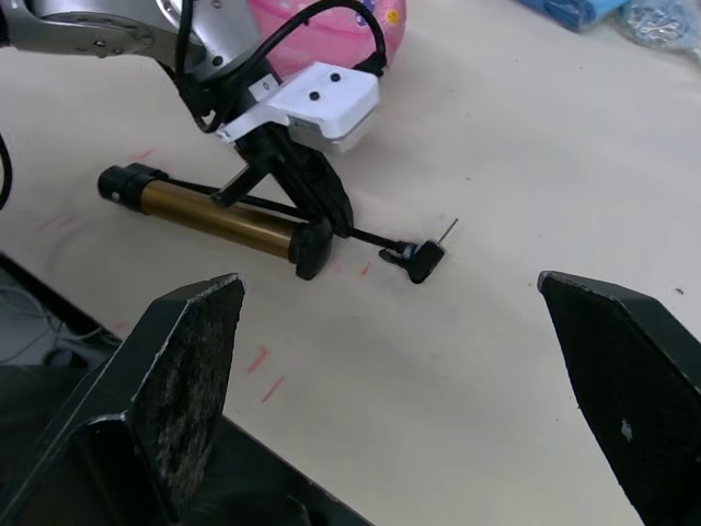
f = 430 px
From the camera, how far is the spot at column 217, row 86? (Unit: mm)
242 mm.
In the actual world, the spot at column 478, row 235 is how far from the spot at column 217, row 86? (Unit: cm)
20.6 cm.
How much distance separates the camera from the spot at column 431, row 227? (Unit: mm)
326 mm.
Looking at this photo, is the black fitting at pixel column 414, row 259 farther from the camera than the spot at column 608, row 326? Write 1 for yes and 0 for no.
1
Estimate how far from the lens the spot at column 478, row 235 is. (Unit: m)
0.323 m.
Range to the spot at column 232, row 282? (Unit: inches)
3.8 in.
